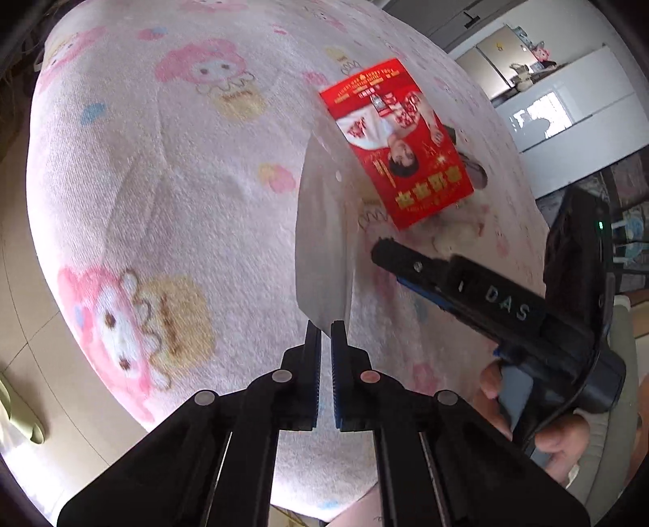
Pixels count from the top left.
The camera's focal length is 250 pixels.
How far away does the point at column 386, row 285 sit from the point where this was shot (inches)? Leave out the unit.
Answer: 6.4
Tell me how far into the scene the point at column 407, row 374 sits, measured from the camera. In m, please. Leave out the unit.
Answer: 0.156
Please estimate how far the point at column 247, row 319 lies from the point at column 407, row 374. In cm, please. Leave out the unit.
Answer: 11.6
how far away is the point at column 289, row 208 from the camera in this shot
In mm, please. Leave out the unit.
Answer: 138
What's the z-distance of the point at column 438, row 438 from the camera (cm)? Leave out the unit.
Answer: 5.1
